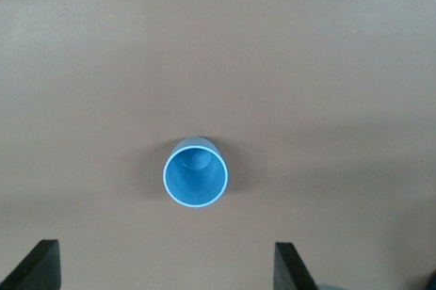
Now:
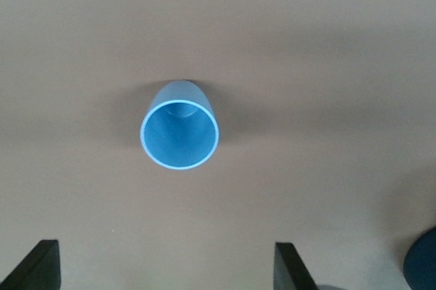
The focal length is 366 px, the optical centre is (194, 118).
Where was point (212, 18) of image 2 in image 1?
[216, 84]
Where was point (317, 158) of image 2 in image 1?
[319, 201]
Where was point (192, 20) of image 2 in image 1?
[200, 87]
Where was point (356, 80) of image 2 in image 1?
[342, 128]
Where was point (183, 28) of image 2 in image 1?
[193, 94]
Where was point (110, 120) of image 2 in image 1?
[135, 175]
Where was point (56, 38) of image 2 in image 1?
[92, 107]
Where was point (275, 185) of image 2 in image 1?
[284, 230]
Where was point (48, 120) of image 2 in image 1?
[82, 178]
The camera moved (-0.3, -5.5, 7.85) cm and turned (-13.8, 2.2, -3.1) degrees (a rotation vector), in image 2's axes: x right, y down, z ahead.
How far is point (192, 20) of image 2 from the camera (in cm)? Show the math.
Same point in image 1: (200, 87)
Lens distortion: small
With the camera's turn undone = (200, 87) rotated by (13.8, -2.2, 3.1) degrees = (190, -5)
Disparity in y = -5 - 20 = -25 px
Pixels from centre = -5 - 118 = -123 px
Depth = (focal length × move down - pixels from centre × move ahead) / disparity = (366 × (-5.5) - (-123) × 7.85) / (-25) = (-2013 - (-965.55)) / (-25) = -1047.45 / (-25) = 41.9 cm
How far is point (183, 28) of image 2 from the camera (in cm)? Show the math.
Same point in image 1: (193, 94)
Lens distortion: small
With the camera's turn undone = (193, 94) rotated by (13.8, -2.2, 3.1) degrees = (182, 2)
Disparity in y = 2 - 28 = -26 px
Pixels from centre = 2 - 118 = -116 px
Depth = (focal length × move down - pixels from centre × move ahead) / disparity = (366 × (-5.5) - (-116) × 7.85) / (-26) = (-2013 - (-910.6)) / (-26) = -1102.4 / (-26) = 42.4 cm
